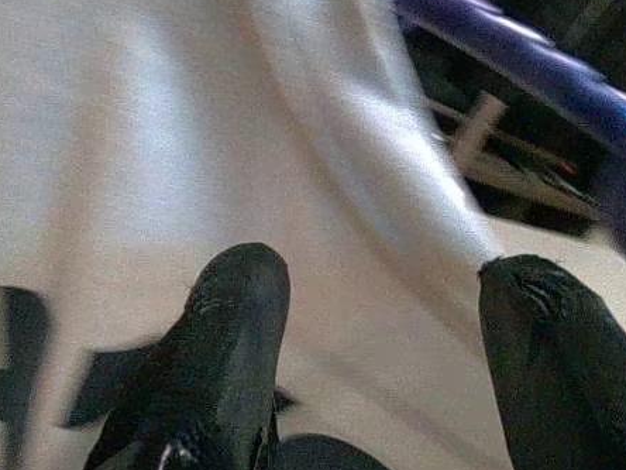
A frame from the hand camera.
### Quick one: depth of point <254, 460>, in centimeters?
7.0cm

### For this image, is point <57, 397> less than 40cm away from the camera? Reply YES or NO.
YES

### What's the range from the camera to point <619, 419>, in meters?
0.063m

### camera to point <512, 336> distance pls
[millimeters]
77mm

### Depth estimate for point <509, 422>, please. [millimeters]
78mm

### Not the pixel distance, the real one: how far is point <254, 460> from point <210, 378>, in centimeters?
1.3cm

